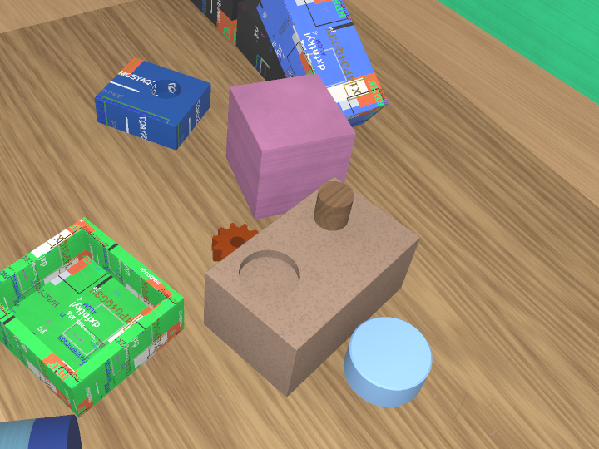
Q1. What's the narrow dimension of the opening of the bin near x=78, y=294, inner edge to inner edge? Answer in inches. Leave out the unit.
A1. 2.4

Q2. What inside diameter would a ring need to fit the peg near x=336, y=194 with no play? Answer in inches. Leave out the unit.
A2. 0.8

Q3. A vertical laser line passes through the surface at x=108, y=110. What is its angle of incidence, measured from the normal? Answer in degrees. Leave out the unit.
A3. 90

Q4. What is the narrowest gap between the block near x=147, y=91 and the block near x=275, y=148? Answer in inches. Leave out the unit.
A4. 1.3

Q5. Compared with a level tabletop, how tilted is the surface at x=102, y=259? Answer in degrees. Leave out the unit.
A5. 90

